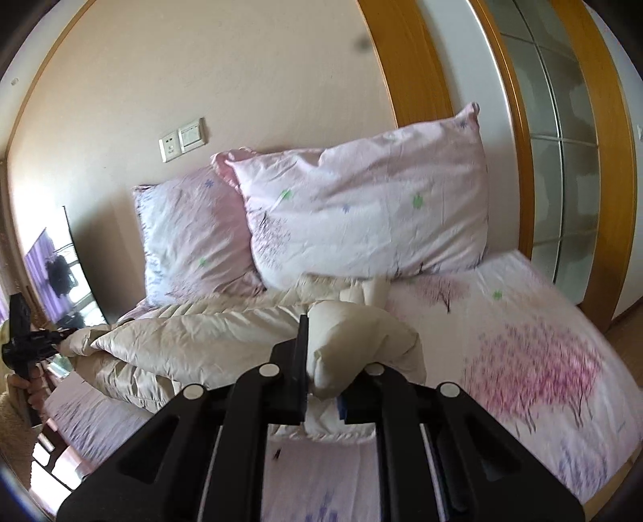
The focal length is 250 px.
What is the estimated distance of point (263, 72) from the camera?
1.521 ft

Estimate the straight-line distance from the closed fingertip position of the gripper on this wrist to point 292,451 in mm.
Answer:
180

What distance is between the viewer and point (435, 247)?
1.473 ft

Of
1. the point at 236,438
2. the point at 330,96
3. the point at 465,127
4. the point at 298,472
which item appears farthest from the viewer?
the point at 330,96

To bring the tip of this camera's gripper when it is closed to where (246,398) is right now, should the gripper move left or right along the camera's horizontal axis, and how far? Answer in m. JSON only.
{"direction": "left", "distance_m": 0.024}

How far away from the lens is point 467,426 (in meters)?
0.050

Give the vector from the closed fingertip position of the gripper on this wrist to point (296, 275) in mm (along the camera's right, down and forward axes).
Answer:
(-51, -7, 377)

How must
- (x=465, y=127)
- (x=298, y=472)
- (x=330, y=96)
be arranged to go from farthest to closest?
(x=330, y=96) > (x=465, y=127) > (x=298, y=472)

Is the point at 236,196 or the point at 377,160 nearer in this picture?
the point at 377,160

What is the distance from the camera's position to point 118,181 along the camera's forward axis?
0.656 m

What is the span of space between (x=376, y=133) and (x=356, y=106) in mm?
79

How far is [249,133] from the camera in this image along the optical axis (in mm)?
537

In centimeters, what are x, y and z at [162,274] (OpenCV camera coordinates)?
(-39.9, 3.4, 53.6)

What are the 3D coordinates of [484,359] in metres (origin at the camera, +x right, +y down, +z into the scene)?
(0.223, 0.135, 0.268)

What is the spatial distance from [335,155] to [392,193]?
0.381 feet

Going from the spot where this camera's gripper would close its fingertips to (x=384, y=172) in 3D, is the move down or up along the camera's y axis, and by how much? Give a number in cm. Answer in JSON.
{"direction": "up", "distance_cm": 18.1}

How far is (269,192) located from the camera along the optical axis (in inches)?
18.00

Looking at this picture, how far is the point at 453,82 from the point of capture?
1.396 feet

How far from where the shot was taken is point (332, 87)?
1.538 ft

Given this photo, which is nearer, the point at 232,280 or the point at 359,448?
the point at 359,448

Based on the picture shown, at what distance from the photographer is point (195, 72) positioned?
1.551ft

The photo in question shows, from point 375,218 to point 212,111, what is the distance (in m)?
0.502

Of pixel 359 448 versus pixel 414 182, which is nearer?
pixel 359 448

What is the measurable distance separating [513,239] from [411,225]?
419mm

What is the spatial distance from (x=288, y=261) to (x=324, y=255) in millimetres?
80

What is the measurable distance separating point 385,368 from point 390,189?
35.9cm

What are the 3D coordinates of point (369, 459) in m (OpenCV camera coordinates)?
(0.047, 0.196, 0.184)
